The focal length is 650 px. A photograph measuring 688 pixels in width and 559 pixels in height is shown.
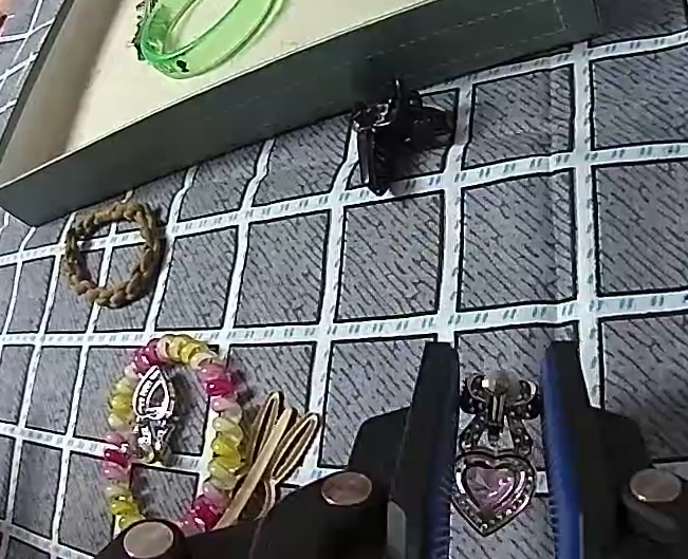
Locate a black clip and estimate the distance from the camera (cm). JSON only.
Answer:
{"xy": [394, 125], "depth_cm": 18.9}

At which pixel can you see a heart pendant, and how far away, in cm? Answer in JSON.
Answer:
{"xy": [497, 470], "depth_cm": 11.7}

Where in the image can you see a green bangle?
(223,7)

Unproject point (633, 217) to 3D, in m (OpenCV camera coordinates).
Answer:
(0.074, -0.015, 0.154)

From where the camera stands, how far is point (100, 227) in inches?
10.78

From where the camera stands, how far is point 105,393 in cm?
23.4

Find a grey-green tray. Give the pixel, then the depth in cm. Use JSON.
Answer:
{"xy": [301, 105], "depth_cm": 22.0}

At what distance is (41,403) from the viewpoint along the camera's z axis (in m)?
0.26

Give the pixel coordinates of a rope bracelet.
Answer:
[116,250]

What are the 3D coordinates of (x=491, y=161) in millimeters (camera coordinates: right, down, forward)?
(42, -34, 182)

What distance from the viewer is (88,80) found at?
1.125 feet

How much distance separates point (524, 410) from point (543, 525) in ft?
0.13

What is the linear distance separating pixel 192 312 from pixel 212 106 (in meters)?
0.07

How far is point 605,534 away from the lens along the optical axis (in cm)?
6.9

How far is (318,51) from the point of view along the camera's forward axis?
0.20 meters

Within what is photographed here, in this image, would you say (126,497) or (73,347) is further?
(73,347)

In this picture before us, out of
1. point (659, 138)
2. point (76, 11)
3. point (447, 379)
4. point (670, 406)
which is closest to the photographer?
point (447, 379)

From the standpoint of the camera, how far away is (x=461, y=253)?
0.18m

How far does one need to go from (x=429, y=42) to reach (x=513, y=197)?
0.06 m

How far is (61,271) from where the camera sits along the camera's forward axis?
0.28m

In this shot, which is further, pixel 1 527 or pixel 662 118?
pixel 1 527

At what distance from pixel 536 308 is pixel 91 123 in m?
0.26
